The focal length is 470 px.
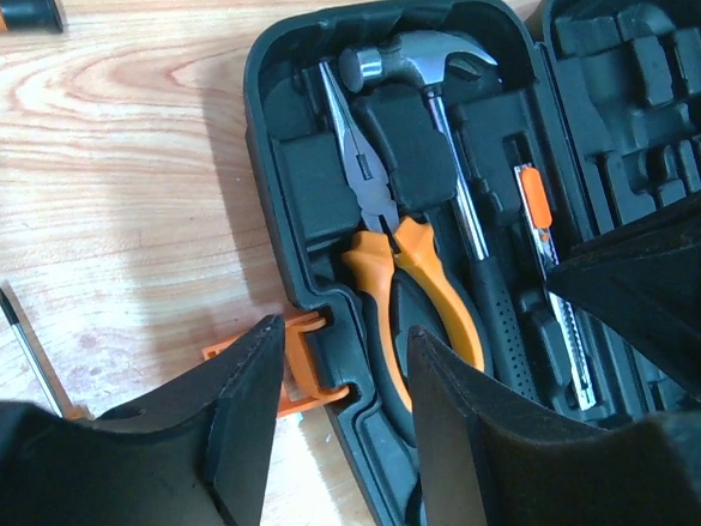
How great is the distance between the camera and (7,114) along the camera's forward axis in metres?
0.165

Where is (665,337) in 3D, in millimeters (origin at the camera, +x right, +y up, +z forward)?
(110, -26, 162)

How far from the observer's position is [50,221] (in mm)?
168

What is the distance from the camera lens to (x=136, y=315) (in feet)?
0.580

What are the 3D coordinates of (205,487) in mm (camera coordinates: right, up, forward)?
(-22, -34, 70)

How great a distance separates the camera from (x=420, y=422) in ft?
0.380

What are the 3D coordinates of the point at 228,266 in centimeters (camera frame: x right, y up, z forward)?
(-5.0, -0.2, 19.1)

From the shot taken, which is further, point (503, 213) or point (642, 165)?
point (642, 165)

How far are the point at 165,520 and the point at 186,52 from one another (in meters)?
0.182

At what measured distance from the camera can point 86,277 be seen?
171mm

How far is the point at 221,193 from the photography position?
192mm

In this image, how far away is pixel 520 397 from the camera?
88 mm

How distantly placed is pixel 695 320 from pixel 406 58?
0.475 ft

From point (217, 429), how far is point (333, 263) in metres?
0.113

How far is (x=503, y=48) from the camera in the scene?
21.2cm

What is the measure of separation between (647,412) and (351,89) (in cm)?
20.9

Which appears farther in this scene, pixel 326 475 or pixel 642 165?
pixel 642 165

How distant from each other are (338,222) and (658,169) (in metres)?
0.202

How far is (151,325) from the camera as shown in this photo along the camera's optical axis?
17.9 cm

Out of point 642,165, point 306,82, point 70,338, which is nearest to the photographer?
point 70,338

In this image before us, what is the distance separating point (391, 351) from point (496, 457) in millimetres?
123

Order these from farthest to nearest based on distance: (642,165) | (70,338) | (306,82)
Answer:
(642,165) > (306,82) > (70,338)

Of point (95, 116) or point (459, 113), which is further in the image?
point (459, 113)
